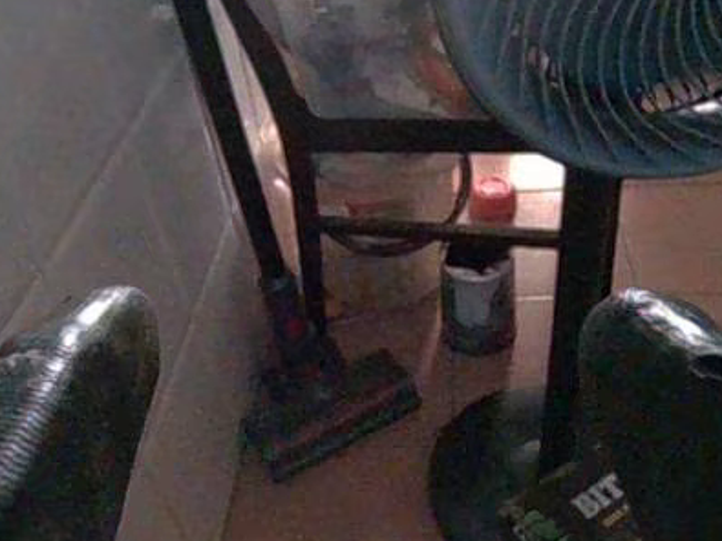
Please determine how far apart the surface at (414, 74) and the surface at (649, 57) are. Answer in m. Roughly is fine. 0.38 m
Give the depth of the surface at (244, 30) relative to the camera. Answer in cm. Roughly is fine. 75 cm
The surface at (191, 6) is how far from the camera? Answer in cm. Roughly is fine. 71 cm
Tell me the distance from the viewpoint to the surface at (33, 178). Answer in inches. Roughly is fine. 20 in
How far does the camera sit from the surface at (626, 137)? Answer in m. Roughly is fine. 0.39 m
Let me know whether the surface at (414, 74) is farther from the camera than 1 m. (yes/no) No
